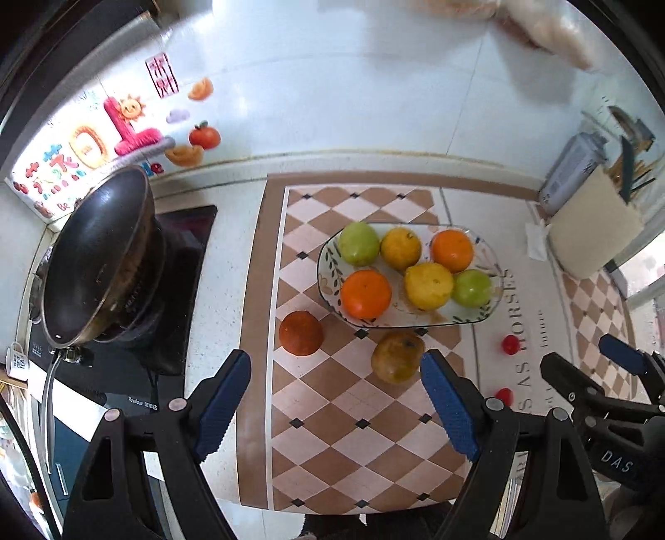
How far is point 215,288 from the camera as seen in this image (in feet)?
1.21

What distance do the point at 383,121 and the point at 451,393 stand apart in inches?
16.37

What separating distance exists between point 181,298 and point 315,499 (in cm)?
36.0

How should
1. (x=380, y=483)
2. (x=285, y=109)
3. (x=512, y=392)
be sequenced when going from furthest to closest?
1. (x=285, y=109)
2. (x=512, y=392)
3. (x=380, y=483)

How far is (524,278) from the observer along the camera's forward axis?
0.36 m

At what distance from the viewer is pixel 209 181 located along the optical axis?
0.45 m

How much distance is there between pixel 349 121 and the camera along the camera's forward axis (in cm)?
35.8

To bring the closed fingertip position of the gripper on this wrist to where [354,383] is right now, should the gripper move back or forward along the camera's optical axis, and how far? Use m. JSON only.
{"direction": "forward", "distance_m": 0.179}

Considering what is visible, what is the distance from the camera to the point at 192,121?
12.68 inches

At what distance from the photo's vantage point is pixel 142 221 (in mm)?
244

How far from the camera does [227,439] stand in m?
0.28

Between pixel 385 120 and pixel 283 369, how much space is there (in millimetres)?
413

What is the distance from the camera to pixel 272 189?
17.44 inches

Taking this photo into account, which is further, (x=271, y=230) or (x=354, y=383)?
(x=271, y=230)

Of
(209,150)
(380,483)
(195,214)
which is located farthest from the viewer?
(195,214)

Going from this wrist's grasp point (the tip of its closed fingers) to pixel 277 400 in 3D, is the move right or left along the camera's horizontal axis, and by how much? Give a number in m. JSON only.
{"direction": "left", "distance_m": 0.074}

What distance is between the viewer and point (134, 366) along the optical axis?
12.20 inches

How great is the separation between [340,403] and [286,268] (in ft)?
0.68

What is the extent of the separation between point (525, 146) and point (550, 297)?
11.88 inches

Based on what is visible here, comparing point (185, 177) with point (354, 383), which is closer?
point (354, 383)

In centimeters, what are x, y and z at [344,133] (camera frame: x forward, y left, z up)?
(38.5, -1.7, 25.4)

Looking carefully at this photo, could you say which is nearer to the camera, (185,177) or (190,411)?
(190,411)

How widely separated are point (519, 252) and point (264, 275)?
1.469 ft

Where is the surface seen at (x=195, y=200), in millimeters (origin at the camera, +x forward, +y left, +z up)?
(447, 285, 168)

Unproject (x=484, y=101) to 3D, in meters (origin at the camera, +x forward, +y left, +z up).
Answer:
(0.288, -0.248, 0.298)

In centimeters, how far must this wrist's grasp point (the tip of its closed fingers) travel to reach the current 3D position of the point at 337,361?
20.3

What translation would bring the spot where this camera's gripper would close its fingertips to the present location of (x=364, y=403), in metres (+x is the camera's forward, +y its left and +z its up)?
(0.168, -0.039, -0.121)
